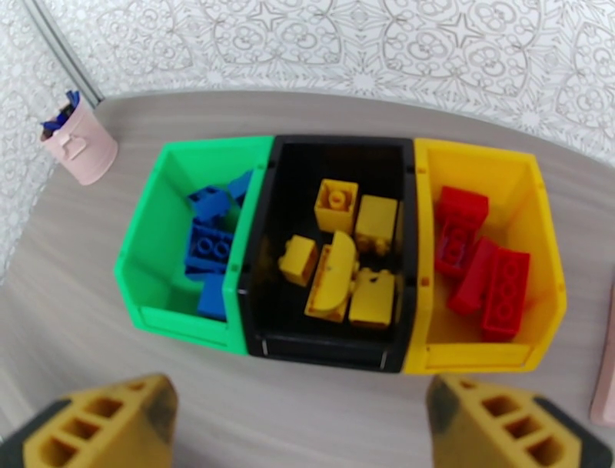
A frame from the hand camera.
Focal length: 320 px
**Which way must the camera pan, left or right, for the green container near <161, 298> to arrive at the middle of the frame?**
left

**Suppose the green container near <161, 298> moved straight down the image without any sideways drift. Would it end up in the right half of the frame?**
no

